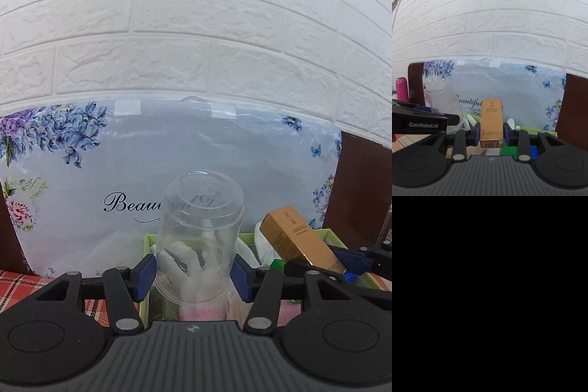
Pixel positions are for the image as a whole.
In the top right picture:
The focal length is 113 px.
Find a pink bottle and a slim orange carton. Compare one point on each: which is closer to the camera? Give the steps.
Pink bottle: pixel (401, 89), depth ≈ 39.1 cm
Slim orange carton: pixel (491, 120), depth ≈ 13.5 cm
Compare the depths: 13.5 < 39.1
Closer to the camera: slim orange carton
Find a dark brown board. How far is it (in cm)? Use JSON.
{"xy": [581, 113], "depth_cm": 22.6}
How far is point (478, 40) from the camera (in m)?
0.30
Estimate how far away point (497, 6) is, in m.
0.25
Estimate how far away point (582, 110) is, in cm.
22.4
